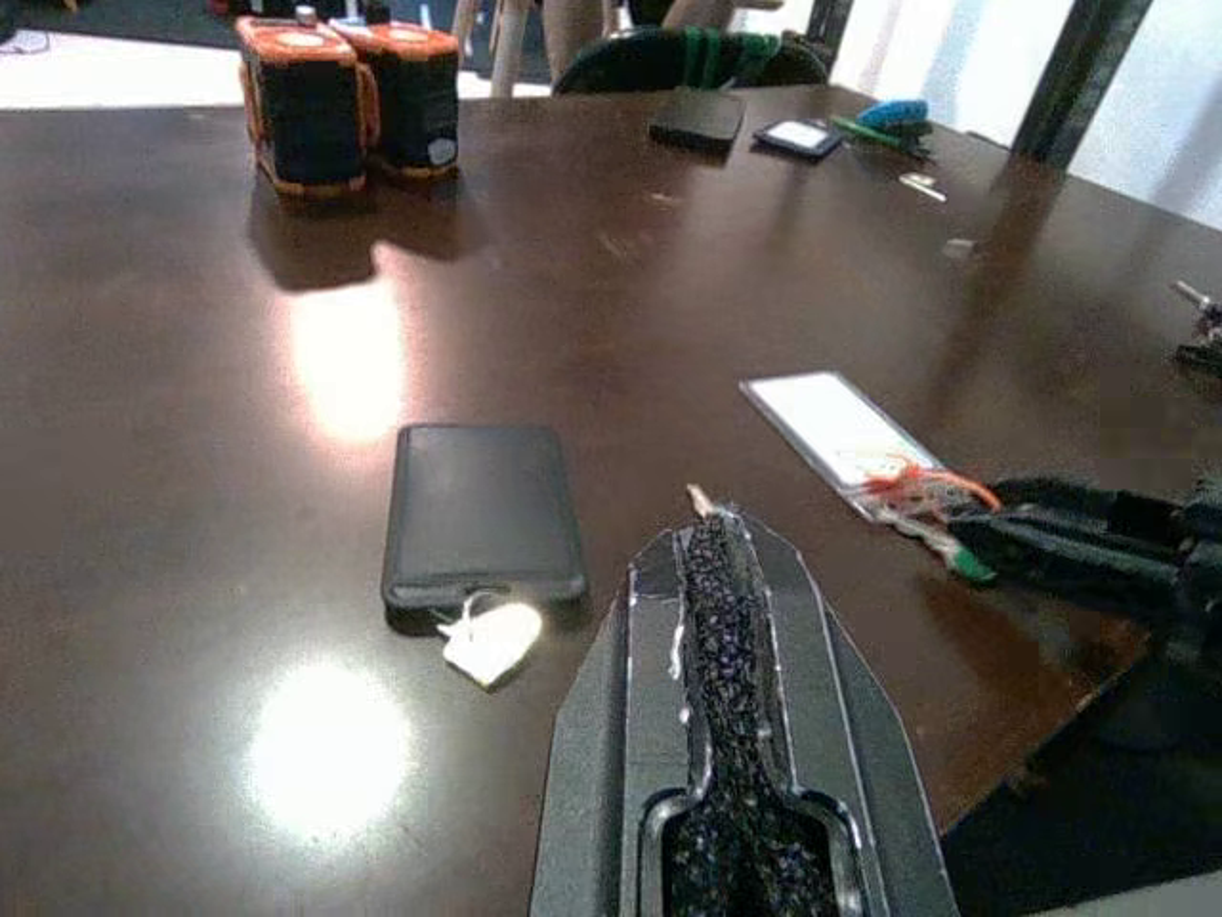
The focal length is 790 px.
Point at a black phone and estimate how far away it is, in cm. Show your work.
Pixel: (482, 512)
Endpoints: (388, 525), (572, 504)
Apparent size = √((572 - 388)² + (525 - 504)²) = 185 px
Actual size ≈ 6.8 cm
Depth = focal length · actual size / apparent size = 790 · 6.8 / 185 = 29.0 cm
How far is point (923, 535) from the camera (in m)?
0.314
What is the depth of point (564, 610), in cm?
26.7
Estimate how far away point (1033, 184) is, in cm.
77.1
